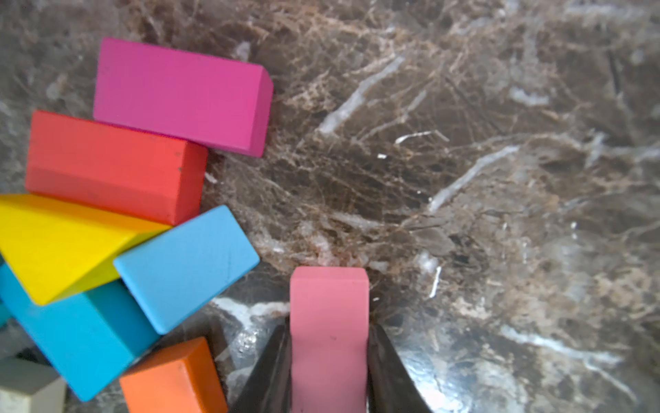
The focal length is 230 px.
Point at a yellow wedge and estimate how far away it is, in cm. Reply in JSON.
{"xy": [61, 246], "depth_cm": 7.2}
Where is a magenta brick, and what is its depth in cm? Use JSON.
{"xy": [178, 95], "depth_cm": 8.2}
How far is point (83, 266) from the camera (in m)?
0.073
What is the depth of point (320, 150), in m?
0.095
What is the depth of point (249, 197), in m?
0.097
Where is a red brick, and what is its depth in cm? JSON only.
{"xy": [110, 164], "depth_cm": 8.2}
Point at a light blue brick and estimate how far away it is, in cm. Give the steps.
Position in the image: (185, 268)
Opposite edges: (167, 231), (210, 299)
Size in pixels = sqrt((210 - 167)^2 + (299 - 231)^2) = 80 px
Physical size ≈ 2.7 cm
Depth = focal length * physical size / size in pixels = 230 * 2.7 / 80 = 7.8 cm
